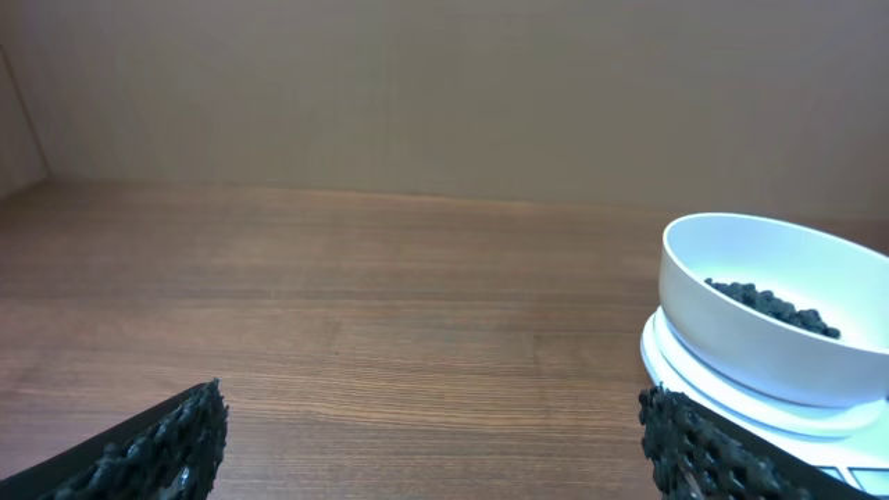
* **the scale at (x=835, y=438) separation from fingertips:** 30.7 cm.
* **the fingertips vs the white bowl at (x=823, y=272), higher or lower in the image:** Lower.
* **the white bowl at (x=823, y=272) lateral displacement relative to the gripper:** Right: 29.1 cm.
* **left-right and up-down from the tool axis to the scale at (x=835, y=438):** Right: 23.8 cm; down: 15.0 cm.
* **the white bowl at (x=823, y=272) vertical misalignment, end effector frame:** Down: 9.4 cm.
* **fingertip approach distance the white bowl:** 23.1 cm.
